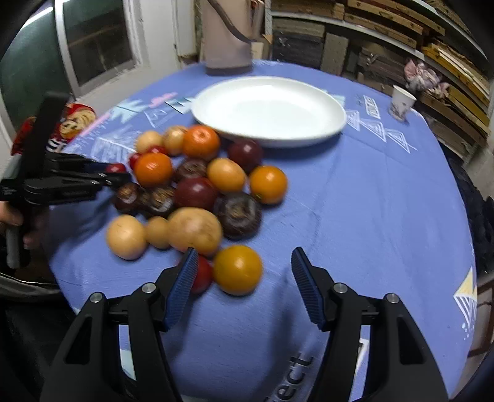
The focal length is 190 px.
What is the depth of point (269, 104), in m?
0.323
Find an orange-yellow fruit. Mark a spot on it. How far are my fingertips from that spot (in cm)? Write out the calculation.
Where the fingertips would meet: at (245, 256), depth ≈ 12.9 cm
Orange-yellow fruit: at (238, 270), depth ≈ 12.2 cm
Forward = object depth − fingertip depth = 12.2 − 12.9 = -0.7 cm
Right of the fingertips ≈ -0.5 cm
Down from the fingertips ≈ 0.8 cm
Straight-line distance = √(forward² + right² + down²) = √((-0.7)² + (-0.5)² + 0.8²) = 1.2 cm
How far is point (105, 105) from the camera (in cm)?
92.7
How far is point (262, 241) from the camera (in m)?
0.169
